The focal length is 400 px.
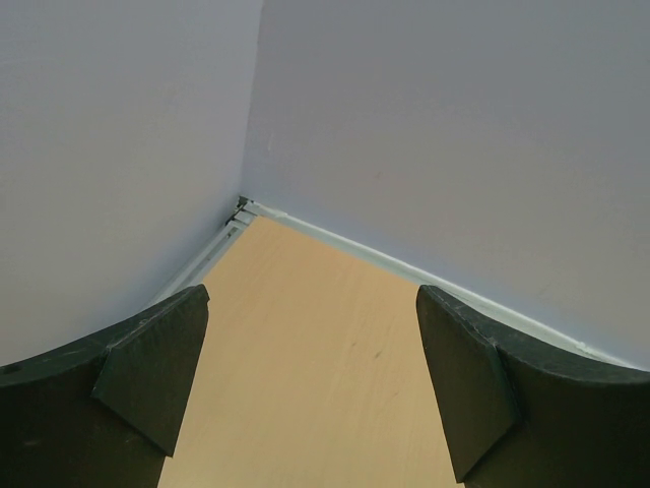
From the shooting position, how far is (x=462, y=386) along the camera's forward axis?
0.341 ft

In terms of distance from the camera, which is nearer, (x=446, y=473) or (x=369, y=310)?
(x=446, y=473)

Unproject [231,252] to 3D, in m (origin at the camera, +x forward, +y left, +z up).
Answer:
(0.580, 0.141, -0.004)

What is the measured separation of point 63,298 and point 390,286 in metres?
0.421

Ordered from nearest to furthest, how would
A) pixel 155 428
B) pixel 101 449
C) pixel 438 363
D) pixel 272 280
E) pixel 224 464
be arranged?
pixel 101 449
pixel 155 428
pixel 438 363
pixel 224 464
pixel 272 280

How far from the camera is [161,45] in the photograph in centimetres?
35.0

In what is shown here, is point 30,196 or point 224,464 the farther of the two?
point 224,464

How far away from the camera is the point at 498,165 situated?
51.1 cm

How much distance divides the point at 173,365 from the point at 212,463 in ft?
1.026

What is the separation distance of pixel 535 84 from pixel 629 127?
4.40 inches

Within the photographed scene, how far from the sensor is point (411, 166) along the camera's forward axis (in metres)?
0.554

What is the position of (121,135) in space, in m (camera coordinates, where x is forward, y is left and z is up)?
(0.349, 0.183, 0.101)

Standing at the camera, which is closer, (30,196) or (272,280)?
(30,196)

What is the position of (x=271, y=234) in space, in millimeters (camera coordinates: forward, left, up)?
(630, 89, 24)

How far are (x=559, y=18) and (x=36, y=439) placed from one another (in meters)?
0.509

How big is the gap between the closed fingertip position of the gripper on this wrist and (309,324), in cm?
37.9

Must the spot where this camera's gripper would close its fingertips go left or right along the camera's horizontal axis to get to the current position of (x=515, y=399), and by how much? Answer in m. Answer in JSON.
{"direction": "right", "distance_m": 0.042}

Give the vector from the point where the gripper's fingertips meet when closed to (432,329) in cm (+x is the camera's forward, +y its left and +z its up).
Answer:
(-1.7, -4.1, -1.0)

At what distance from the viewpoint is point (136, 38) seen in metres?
0.318

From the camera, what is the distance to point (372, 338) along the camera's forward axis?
1.736 feet

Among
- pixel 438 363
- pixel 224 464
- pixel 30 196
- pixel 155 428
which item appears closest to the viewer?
pixel 155 428

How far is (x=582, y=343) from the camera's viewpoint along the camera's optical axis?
63.7 cm

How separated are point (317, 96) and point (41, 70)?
0.343 meters

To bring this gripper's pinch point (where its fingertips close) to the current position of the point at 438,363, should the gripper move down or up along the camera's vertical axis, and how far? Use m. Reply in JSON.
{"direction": "down", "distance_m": 0.020}

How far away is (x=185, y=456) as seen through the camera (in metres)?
0.372

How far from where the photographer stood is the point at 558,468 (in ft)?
0.216

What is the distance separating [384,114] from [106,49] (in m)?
0.332
